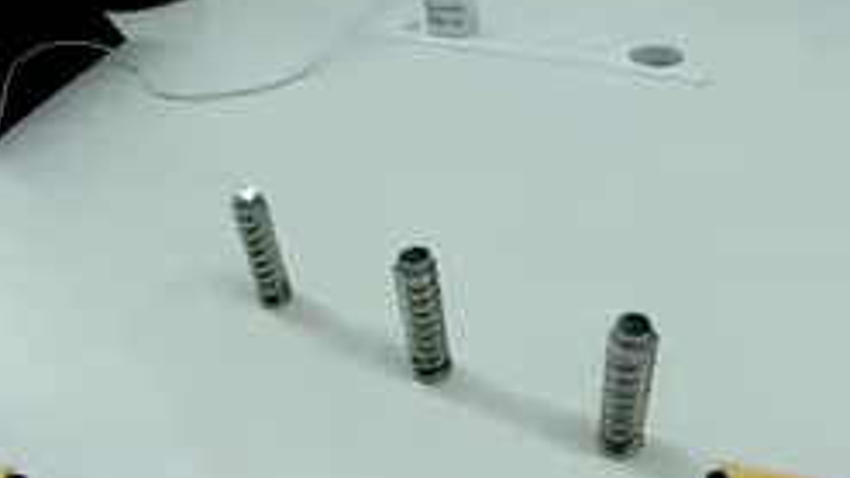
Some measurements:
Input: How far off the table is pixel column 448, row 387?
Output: About 0.0 cm.
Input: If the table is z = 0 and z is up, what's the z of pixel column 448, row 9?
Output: About 2.9 cm.
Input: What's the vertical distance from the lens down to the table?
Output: About 21.1 cm.
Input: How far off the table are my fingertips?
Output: About 9.8 cm.
